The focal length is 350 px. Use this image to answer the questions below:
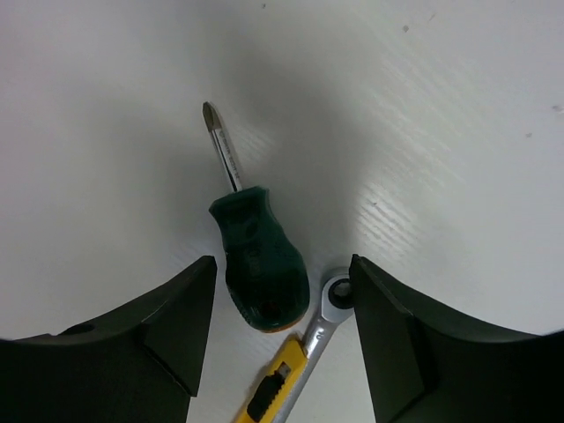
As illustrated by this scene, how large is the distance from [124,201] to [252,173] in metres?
0.060

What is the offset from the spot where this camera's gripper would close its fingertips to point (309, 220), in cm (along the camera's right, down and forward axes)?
(1.2, -1.9, 0.9)

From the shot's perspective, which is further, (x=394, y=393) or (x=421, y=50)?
(x=421, y=50)

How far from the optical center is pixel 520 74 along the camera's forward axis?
137mm

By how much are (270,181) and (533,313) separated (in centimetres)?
14.3

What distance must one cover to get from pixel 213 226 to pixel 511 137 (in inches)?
5.26

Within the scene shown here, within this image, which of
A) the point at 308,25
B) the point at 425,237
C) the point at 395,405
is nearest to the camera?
the point at 395,405

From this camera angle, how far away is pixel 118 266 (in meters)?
0.165

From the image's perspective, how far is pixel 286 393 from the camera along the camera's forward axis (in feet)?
0.576

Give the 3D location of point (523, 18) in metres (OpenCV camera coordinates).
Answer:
(0.090, -0.076, 0.132)

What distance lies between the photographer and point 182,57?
139 mm

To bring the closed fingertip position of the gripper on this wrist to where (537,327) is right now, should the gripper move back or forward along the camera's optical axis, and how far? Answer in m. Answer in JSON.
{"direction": "forward", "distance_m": 0.021}

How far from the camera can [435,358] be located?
0.214ft

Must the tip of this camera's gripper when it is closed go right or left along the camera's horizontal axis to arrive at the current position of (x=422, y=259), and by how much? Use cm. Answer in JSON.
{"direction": "right", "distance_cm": 6.5}

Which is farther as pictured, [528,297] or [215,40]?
[528,297]

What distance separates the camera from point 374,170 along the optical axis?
14.9 cm

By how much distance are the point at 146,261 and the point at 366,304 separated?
104 mm

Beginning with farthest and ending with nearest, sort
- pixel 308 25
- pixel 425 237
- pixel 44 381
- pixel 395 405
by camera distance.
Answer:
pixel 425 237, pixel 308 25, pixel 395 405, pixel 44 381

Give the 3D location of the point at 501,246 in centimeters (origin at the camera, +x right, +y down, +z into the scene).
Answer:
(9.8, 1.4, 15.7)

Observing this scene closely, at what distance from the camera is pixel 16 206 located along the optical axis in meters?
0.158

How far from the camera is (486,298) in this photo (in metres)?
0.166

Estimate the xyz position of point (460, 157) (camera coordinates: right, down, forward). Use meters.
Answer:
(0.073, -0.025, 0.146)

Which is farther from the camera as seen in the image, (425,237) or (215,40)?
(425,237)

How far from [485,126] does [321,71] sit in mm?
71

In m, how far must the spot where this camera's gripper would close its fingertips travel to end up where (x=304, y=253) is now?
0.017

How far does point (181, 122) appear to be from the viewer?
14.7 centimetres

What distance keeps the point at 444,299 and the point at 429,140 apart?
7.7cm
